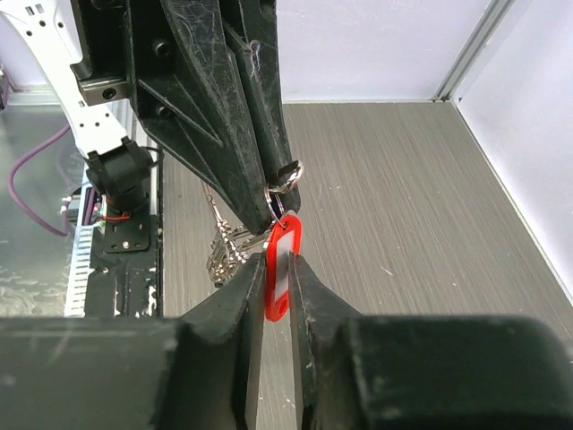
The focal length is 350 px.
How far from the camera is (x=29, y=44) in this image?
39.0 centimetres

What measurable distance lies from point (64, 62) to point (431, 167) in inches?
26.77

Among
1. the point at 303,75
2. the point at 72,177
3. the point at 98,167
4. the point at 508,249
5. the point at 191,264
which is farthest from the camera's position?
the point at 303,75

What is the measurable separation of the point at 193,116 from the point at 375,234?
1.816 feet

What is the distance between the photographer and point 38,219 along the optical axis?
55.4cm

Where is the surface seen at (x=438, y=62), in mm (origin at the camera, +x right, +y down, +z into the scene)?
(381, -381, 847)

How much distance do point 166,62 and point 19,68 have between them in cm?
75.5

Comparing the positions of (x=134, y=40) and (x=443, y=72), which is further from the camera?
(x=443, y=72)

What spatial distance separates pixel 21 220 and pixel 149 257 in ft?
0.725

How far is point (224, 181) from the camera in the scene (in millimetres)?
147

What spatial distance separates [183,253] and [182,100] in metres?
0.465

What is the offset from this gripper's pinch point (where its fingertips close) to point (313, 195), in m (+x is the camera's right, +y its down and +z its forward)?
(0.064, -0.063, 0.528)

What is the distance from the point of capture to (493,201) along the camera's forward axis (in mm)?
733

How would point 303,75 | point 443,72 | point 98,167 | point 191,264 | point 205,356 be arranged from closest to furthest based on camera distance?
1. point 205,356
2. point 98,167
3. point 191,264
4. point 303,75
5. point 443,72

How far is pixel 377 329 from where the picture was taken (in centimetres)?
3.4

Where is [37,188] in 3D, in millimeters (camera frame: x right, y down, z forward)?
(-426, -53, 606)

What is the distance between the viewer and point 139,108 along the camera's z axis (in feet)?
0.507

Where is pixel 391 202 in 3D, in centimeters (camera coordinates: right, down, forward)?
(21.7, -3.2, 69.3)

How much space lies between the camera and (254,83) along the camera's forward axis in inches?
4.97

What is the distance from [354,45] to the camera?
30.48 inches

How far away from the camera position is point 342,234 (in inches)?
25.18

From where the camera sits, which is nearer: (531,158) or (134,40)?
(134,40)

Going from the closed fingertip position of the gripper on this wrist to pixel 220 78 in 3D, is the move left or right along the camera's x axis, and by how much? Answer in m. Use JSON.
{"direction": "left", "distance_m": 0.019}

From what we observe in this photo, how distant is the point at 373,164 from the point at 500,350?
742mm

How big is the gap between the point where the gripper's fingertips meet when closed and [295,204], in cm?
2.5

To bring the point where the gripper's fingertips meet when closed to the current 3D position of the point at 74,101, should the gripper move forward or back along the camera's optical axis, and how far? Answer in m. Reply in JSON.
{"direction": "forward", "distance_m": 0.283}

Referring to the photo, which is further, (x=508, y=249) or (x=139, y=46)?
(x=508, y=249)
